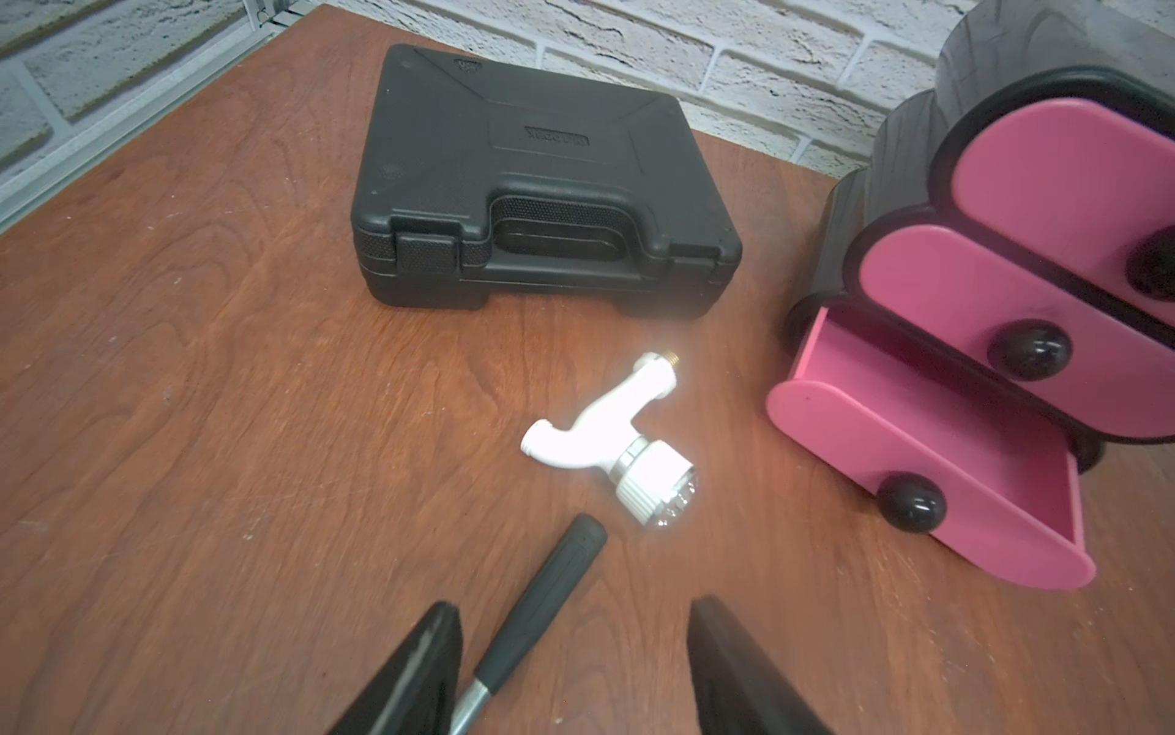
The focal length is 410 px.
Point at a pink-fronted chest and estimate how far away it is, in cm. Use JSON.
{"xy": [1049, 190], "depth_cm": 18.0}
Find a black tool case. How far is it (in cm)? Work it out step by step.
Pixel: (541, 172)
Opposite edges: (360, 167), (740, 239)
Size in pixels = √((740 - 360)² + (239 - 167)²) = 387 px
Physical size ≈ 22.6 cm
Depth = focal length · physical size / size in pixels = 410 · 22.6 / 387 = 23.9 cm
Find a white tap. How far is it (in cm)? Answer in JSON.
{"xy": [611, 440], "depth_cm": 21.4}
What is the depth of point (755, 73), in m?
0.445
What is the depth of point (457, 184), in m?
0.233
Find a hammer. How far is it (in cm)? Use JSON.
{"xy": [546, 591], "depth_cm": 18.1}
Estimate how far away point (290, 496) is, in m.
0.191
